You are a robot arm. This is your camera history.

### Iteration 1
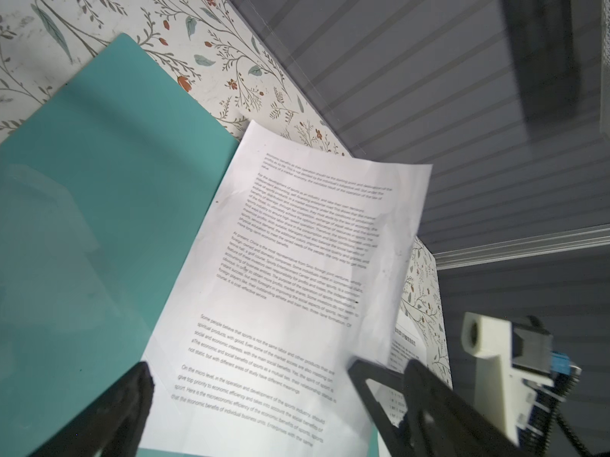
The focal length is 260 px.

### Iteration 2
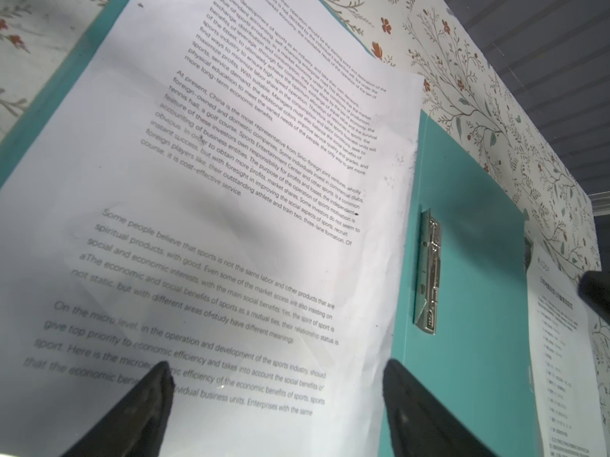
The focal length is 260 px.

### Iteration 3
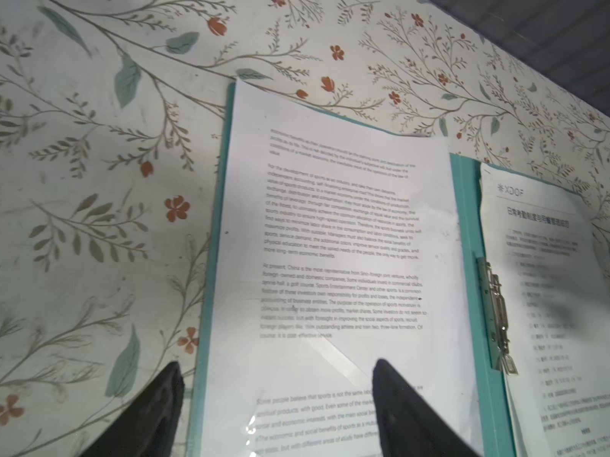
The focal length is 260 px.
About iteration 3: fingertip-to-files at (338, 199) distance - 15 centimetres.
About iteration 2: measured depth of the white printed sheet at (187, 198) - 13 centimetres.
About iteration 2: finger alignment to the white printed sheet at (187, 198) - Left by 4 centimetres, up by 4 centimetres.
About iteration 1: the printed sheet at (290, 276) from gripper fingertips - 17 centimetres.
